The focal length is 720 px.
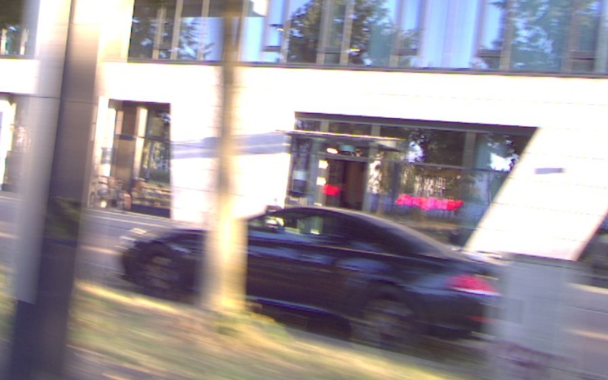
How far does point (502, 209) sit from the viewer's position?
18.2 metres

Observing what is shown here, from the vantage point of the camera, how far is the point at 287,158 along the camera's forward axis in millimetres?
20446

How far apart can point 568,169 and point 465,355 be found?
34.2 feet

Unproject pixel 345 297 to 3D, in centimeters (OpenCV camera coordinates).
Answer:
(42, 109, 775)

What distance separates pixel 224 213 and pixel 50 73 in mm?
2618

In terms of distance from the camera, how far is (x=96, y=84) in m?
3.96

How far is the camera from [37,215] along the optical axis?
3.85 metres

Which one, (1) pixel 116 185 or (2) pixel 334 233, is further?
(1) pixel 116 185

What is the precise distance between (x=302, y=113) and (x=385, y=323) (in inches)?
520

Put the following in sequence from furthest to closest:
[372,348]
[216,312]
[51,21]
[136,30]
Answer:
[136,30] → [372,348] → [216,312] → [51,21]

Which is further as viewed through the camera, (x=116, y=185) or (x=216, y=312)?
(x=116, y=185)

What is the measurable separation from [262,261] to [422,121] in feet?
39.0

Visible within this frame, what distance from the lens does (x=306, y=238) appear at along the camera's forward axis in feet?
31.7

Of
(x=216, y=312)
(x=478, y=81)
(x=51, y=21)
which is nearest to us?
(x=51, y=21)

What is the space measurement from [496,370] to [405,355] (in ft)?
3.14

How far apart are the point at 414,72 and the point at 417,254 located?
12161mm

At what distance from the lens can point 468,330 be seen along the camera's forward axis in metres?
7.40

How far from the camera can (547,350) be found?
629 centimetres

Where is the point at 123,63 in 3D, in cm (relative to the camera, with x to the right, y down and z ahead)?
(-574, -387, 2250)

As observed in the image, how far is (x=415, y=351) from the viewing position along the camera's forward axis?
25.9 feet

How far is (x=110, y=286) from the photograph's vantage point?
29.3 feet

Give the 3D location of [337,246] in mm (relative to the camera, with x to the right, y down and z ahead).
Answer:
(393, 683, 9177)

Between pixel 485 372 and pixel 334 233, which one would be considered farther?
pixel 334 233
